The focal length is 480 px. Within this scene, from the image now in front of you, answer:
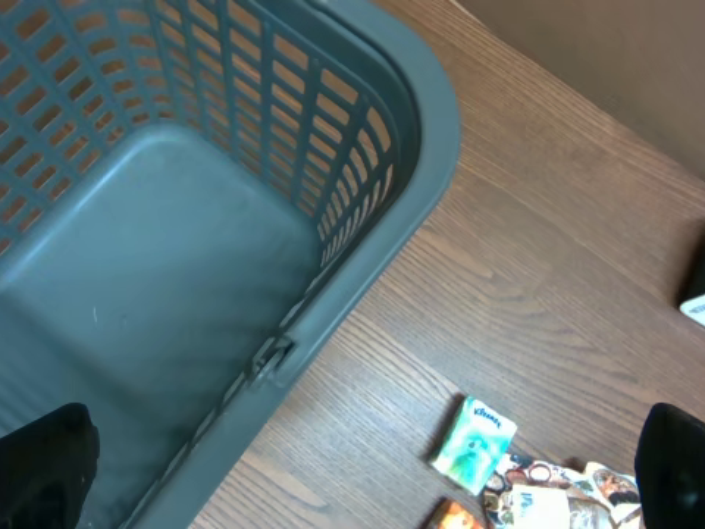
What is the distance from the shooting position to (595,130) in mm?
571

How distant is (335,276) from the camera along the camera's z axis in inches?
7.79

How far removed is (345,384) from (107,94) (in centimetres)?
33.5

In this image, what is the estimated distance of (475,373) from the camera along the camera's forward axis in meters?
0.49

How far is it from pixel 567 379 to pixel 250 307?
0.33 metres

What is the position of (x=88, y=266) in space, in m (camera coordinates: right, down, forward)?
(-0.244, 0.002, 0.432)

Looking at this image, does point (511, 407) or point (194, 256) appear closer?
point (194, 256)

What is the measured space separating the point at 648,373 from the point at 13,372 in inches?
24.37

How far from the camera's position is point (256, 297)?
0.45m

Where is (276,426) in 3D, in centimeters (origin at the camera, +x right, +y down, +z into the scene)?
(-7.2, 15.4, 45.0)

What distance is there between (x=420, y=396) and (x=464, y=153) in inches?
10.66

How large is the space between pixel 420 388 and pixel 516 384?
10.0 centimetres

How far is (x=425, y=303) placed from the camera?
1.629 feet

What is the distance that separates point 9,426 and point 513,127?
58.9 centimetres

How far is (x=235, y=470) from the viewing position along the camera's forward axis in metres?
0.44

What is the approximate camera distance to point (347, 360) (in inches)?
18.62

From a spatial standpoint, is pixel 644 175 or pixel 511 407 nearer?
pixel 511 407

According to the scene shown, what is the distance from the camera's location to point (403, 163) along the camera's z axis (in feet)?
0.78

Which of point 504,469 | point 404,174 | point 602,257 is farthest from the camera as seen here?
point 602,257

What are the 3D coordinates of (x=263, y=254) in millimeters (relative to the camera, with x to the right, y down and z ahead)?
(-85, -9, 456)

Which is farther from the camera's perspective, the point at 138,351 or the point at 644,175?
the point at 644,175

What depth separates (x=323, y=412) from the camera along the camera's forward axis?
45.9 cm

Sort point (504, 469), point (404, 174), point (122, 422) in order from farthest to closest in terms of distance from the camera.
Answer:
point (504, 469) > point (122, 422) > point (404, 174)
